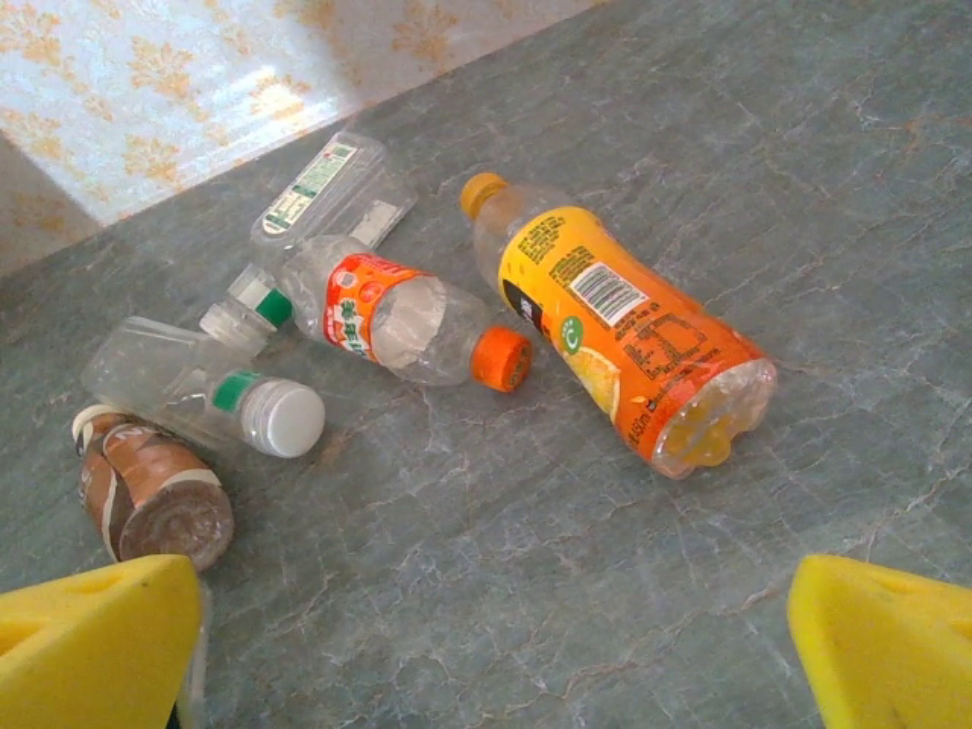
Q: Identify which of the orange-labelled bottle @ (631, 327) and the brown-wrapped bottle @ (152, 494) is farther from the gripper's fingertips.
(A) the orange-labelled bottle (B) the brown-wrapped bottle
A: (B) the brown-wrapped bottle
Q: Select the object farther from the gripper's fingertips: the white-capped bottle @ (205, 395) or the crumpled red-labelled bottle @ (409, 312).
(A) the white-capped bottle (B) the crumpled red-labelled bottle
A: (A) the white-capped bottle
